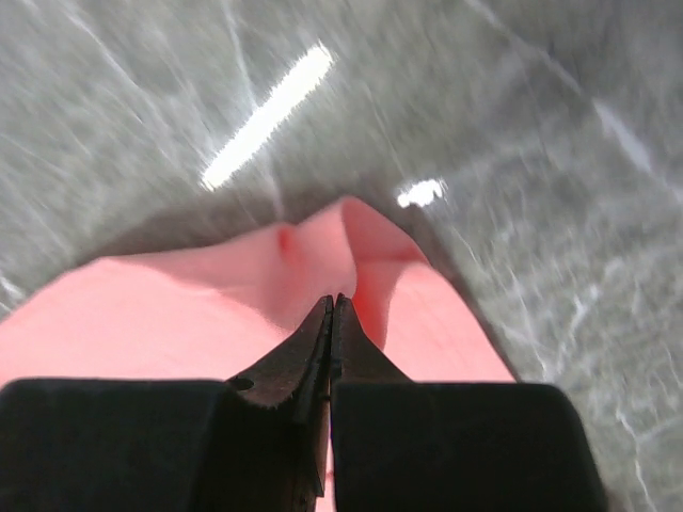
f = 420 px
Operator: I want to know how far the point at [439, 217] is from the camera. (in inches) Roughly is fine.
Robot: 7 in
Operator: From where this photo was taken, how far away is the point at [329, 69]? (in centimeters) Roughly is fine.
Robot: 15 cm
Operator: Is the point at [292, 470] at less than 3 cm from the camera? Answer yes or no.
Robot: no
